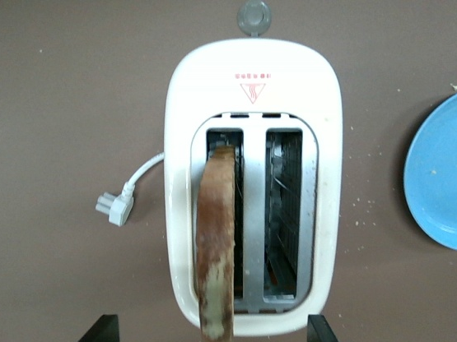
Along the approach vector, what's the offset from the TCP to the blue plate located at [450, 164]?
22.2 cm.
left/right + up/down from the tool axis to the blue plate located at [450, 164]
Right: 26.7 cm; up: 8.6 cm.
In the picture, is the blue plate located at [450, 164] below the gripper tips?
No.
